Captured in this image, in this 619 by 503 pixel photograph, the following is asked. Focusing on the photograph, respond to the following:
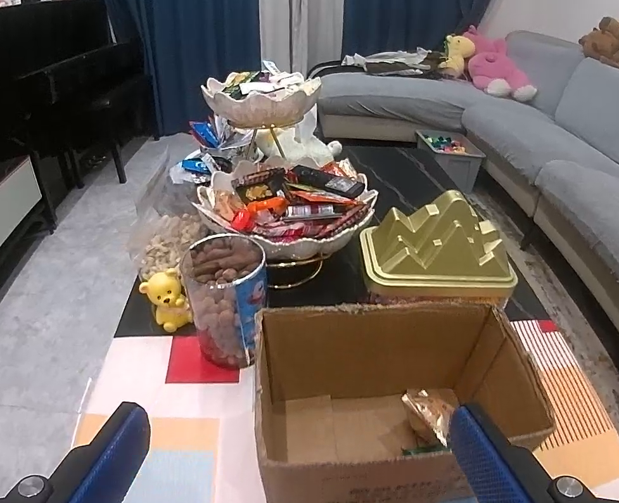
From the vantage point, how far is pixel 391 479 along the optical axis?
0.248 meters

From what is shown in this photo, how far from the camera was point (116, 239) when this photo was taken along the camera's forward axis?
4.792 feet

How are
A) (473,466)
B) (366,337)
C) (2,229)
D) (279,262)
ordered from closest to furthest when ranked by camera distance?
(473,466) → (366,337) → (279,262) → (2,229)

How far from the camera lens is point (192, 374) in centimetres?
45.8

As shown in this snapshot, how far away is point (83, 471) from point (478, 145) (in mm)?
1940

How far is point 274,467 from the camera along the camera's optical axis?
222mm

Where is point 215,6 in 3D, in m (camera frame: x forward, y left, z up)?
(2.090, 0.580, 1.588)

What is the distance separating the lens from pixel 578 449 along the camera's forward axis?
1.167 ft

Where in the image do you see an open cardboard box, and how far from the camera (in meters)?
(368, 476), 0.239 meters

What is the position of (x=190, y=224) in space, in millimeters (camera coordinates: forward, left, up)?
(567, 178, 43)

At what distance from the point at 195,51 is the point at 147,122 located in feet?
1.958

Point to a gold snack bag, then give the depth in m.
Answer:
(428, 412), 0.351 m

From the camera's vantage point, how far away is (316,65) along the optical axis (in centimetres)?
242.8

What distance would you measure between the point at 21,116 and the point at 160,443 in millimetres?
1586

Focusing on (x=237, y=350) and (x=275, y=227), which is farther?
(x=275, y=227)

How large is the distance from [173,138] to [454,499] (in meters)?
2.604

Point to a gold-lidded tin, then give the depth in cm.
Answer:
[438, 260], 45.4 cm

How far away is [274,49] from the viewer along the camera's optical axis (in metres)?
2.321

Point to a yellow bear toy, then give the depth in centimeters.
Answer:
[165,298], 49.1 centimeters

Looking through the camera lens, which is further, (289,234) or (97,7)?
(97,7)

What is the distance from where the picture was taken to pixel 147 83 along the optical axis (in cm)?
224.1
